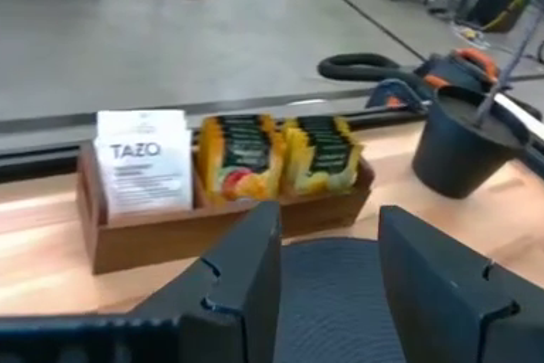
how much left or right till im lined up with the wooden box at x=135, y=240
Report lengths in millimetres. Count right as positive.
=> -125
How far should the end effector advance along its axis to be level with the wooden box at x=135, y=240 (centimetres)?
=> 18.7
